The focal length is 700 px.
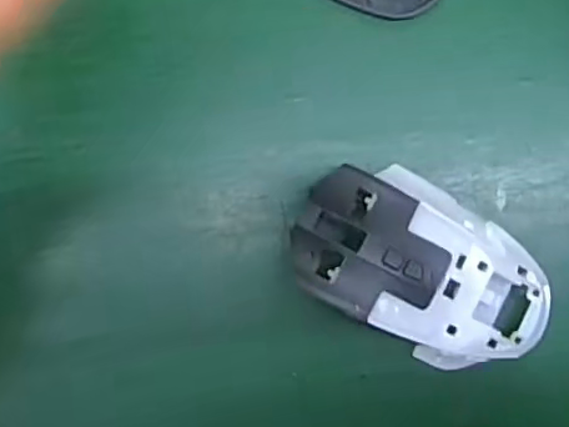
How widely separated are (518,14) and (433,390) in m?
0.183

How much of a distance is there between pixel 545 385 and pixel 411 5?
0.188 metres

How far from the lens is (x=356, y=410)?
338 mm

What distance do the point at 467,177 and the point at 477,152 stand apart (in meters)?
0.012

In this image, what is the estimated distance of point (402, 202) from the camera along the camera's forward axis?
0.907 ft

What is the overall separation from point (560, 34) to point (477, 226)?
4.03 inches

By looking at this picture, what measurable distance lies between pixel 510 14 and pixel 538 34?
0.052 ft

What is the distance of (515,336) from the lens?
0.965 ft

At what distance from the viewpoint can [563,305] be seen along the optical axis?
31.5cm

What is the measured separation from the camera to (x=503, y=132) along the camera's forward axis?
30.6 centimetres

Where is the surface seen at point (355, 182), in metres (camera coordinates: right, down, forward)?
(0.030, -0.013, 0.291)

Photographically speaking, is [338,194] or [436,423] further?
[436,423]

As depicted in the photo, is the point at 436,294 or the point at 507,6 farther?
the point at 507,6

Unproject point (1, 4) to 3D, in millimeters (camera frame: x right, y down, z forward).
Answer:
(-79, -60, 207)

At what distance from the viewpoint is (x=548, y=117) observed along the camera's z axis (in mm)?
305

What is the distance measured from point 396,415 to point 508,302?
85 millimetres

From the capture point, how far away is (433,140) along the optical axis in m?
0.305

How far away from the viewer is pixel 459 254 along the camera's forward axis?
0.275 m

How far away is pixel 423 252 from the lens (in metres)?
0.271

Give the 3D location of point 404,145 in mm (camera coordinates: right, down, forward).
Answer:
(54, -30, 306)
